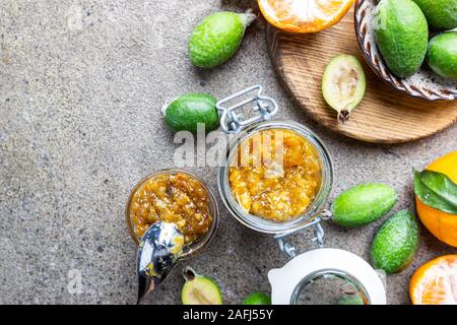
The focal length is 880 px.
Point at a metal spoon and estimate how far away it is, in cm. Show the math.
Position in the image: (157, 256)
Endpoints: (137, 304), (171, 223)
Apparent size = √((171 − 137)² + (304 − 223)²) = 88 px
Physical size ≈ 6.5 cm
Depth = focal length × physical size ÷ apparent size = 880 × 6.5 ÷ 88 = 65.0 cm
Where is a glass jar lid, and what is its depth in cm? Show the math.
Position in the image: (326, 280)
Endpoints: (268, 278), (381, 280)
Apparent size = √((381 − 268)² + (280 − 278)²) = 113 px
Physical size ≈ 8.5 cm
Depth = focal length × physical size ÷ apparent size = 880 × 8.5 ÷ 113 = 66.2 cm
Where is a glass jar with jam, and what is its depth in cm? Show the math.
Position in the image: (288, 202)
Endpoints: (234, 94), (341, 302)
Apparent size = √((341 − 234)² + (302 − 94)²) = 234 px
Physical size ≈ 17.4 cm
Depth = focal length × physical size ÷ apparent size = 880 × 17.4 ÷ 234 = 65.4 cm
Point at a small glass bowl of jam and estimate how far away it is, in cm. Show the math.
Position in the image: (174, 207)
Endpoints: (130, 194), (217, 220)
Apparent size = √((217 − 130)² + (220 − 194)²) = 91 px
Physical size ≈ 7.0 cm
Depth = focal length × physical size ÷ apparent size = 880 × 7.0 ÷ 91 = 67.7 cm
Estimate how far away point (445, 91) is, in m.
0.680
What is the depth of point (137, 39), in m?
0.713
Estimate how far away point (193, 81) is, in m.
0.711
